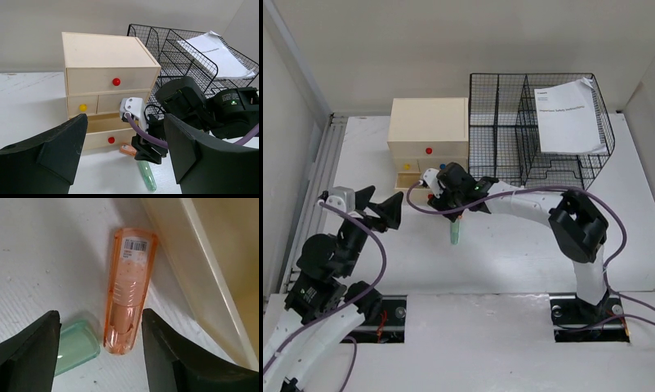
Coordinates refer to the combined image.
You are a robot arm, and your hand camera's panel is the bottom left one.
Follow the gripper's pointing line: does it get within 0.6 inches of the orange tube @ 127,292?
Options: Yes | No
No

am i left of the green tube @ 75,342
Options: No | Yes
No

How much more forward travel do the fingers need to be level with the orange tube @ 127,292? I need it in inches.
1.2 inches

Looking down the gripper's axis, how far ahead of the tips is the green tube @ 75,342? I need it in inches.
0.2 inches

